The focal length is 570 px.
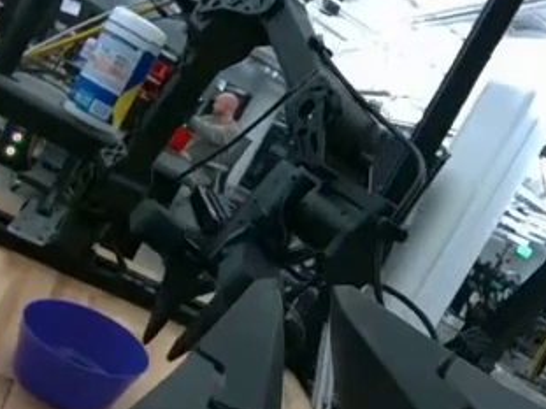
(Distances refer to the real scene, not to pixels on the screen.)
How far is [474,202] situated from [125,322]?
3.77 meters

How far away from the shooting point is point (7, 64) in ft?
3.70

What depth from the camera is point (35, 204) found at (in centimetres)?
86.2

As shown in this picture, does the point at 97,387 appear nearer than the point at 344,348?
No

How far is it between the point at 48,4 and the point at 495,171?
3596 mm

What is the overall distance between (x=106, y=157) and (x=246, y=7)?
0.26 m

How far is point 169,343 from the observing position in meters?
0.74

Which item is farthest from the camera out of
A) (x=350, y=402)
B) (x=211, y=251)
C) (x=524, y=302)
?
(x=524, y=302)

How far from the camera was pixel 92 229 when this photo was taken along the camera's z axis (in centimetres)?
79.8

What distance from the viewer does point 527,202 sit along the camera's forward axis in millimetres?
4881

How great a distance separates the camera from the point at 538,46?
4.49m

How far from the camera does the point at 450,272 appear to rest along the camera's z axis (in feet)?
13.78

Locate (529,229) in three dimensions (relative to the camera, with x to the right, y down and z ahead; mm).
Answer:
(2162, 209, 4834)

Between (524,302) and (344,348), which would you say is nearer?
(344,348)

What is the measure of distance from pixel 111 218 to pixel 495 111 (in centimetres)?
388.3

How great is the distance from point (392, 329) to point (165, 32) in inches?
45.10

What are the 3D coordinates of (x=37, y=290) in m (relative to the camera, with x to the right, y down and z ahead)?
(-0.283, 0.103, 0.673)

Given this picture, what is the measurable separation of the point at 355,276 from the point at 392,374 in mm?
395

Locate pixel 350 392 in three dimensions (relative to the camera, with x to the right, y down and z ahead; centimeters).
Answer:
(1.2, 2.9, 8.9)

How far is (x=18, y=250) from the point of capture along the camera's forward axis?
74.6cm

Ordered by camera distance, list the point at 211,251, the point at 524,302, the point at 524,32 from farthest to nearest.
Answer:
1. the point at 524,32
2. the point at 524,302
3. the point at 211,251

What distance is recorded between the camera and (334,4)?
488.0 cm

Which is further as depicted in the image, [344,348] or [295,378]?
[295,378]
